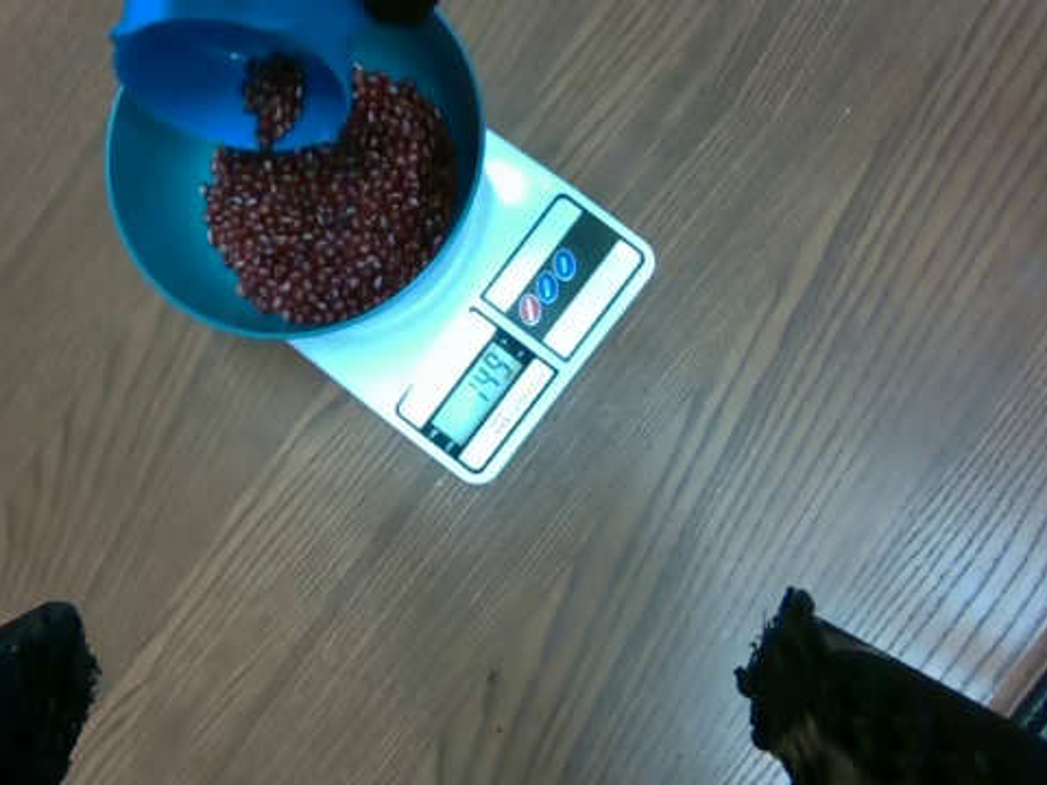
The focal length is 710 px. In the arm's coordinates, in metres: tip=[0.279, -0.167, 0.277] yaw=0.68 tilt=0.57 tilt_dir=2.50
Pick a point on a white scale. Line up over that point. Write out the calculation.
White scale: at (461, 363)
Spot straight below the gripper: (518, 507)
Gap right in the image ≈ -0.029 m
Gap up in the image ≈ 0.074 m
Image right, in the arm's axes = (cos(yaw), sin(yaw)) = (cos(0.68), sin(0.68)) = (0.778, 0.629)
Image up, in the arm's axes = (-sin(yaw), cos(yaw)) = (-0.629, 0.778)
Move = gap right × image right + gap up × image up = -0.029 × (0.778, 0.629) + 0.074 × (-0.629, 0.778) = (-0.069, 0.039) m
Target = tip + move = (0.279, -0.167) + (-0.069, 0.039) = (0.210, -0.128) m
Distance to move = √((-0.069)² + 0.039²) = 0.079 m
Lined up before the move (within 0.02 m)? 0.079 ≥ 0.02, so no
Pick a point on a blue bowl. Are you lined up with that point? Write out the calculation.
Blue bowl: at (155, 160)
Spot straight below the gripper: (518, 507)
Gap right in the image ≈ -0.166 m
Gap up in the image ≈ 0.164 m
Image right, in the arm's axes = (cos(yaw), sin(yaw)) = (cos(0.68), sin(0.68)) = (0.778, 0.629)
Image up, in the arm's axes = (-sin(yaw), cos(yaw)) = (-0.629, 0.778)
Move = gap right × image right + gap up × image up = -0.166 × (0.778, 0.629) + 0.164 × (-0.629, 0.778) = (-0.232, 0.023) m
Target = tip + move = (0.279, -0.167) + (-0.232, 0.023) = (0.047, -0.144) m
Distance to move = √((-0.232)² + 0.023²) = 0.233 m
Lined up (within 0.02 m)? 0.233 ≥ 0.02, so no
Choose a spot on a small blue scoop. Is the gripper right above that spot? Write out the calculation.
Small blue scoop: at (188, 42)
Spot straight below the gripper: (518, 507)
Gap right in the image ≈ -0.115 m
Gap up in the image ≈ 0.178 m
Image right, in the arm's axes = (cos(yaw), sin(yaw)) = (cos(0.68), sin(0.68)) = (0.778, 0.629)
Image up, in the arm's axes = (-sin(yaw), cos(yaw)) = (-0.629, 0.778)
Move = gap right × image right + gap up × image up = -0.115 × (0.778, 0.629) + 0.178 × (-0.629, 0.778) = (-0.201, 0.066) m
Target = tip + move = (0.279, -0.167) + (-0.201, 0.066) = (0.078, -0.101) m
Distance to move = √((-0.201)² + 0.066²) = 0.212 m
Lined up (within 0.02 m)? 0.212 ≥ 0.02, so no
